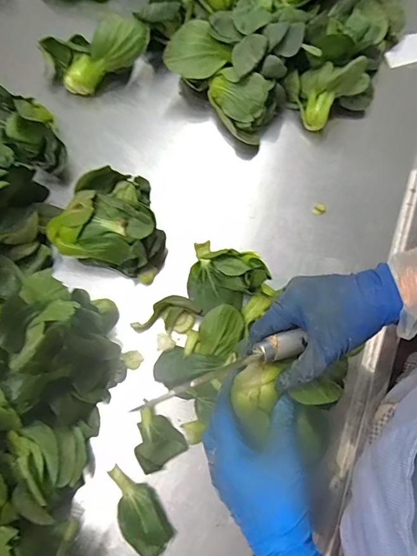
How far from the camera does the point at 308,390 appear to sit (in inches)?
13.25

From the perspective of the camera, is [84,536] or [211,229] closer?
[84,536]

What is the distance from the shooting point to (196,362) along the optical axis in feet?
1.518

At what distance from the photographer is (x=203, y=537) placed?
41.2cm

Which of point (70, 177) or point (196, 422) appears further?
point (70, 177)

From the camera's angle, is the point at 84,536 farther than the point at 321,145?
No

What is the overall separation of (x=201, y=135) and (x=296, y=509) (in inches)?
19.35

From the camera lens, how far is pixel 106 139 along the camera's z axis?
1.896 ft

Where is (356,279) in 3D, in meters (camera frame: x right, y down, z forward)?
(0.121, 0.001, 0.330)

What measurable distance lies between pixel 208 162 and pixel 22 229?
264mm

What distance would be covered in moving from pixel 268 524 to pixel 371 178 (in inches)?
18.63

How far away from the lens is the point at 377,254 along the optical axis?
1.735 ft

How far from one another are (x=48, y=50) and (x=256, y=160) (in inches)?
12.93

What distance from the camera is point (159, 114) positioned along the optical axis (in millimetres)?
603

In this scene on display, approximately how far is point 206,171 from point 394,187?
0.266 m

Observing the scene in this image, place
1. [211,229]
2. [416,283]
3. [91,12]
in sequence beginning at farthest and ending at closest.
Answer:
[91,12] → [211,229] → [416,283]

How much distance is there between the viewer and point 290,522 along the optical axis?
11.01 inches

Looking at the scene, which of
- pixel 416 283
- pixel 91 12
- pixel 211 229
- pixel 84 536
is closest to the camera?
pixel 416 283

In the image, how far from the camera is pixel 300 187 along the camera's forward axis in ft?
1.842

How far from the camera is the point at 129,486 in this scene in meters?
0.419

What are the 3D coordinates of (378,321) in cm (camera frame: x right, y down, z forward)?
(13.0, 3.3, 30.9)

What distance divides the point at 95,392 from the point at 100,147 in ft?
1.090

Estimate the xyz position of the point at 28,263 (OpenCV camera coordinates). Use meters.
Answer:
(-0.222, -0.018, 0.509)
